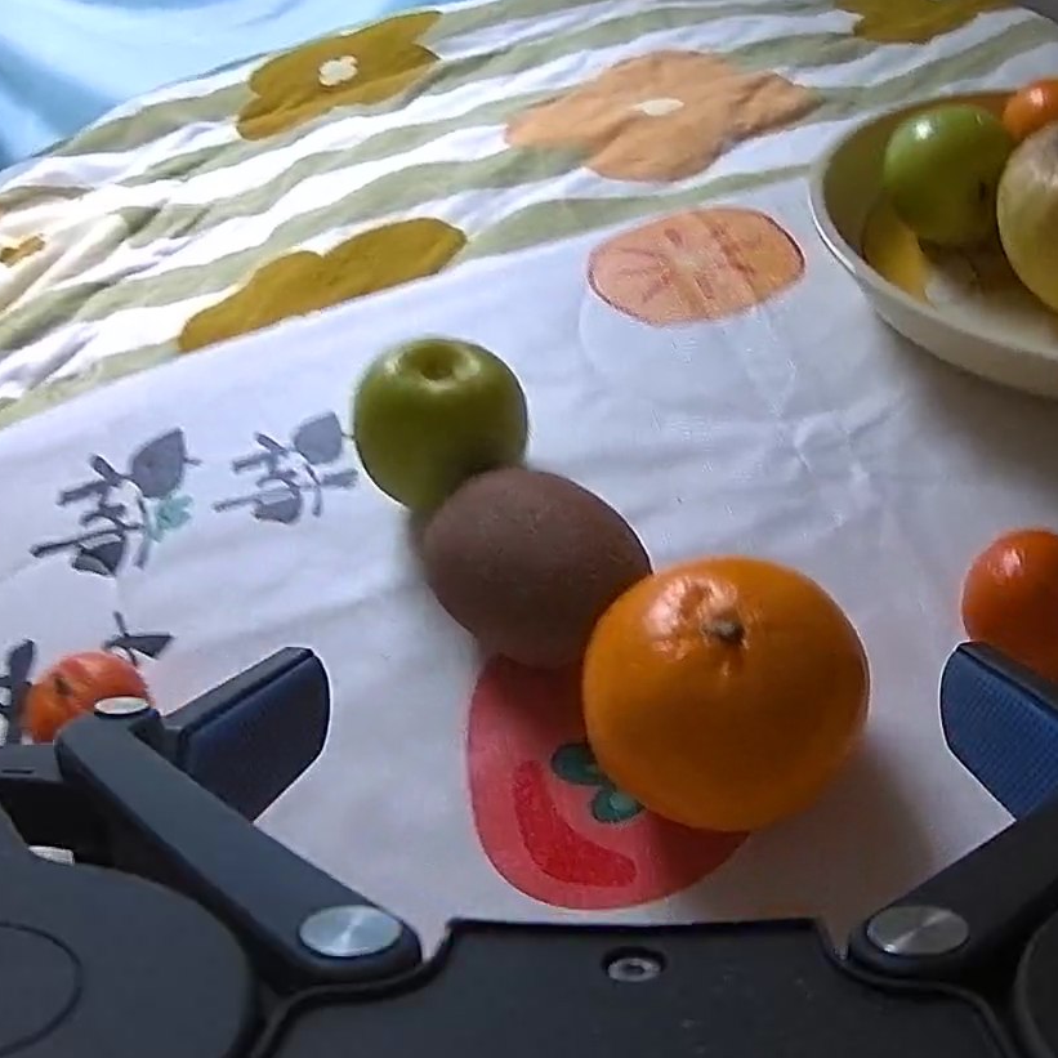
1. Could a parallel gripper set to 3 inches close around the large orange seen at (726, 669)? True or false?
true
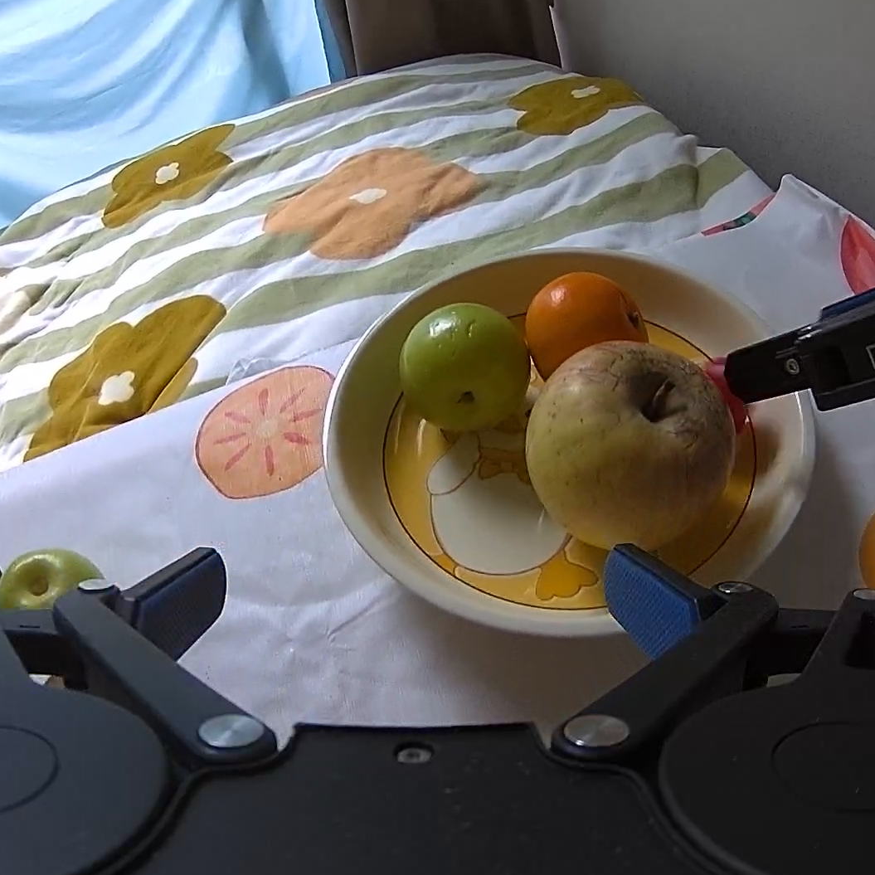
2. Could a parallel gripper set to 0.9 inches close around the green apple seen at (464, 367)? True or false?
false
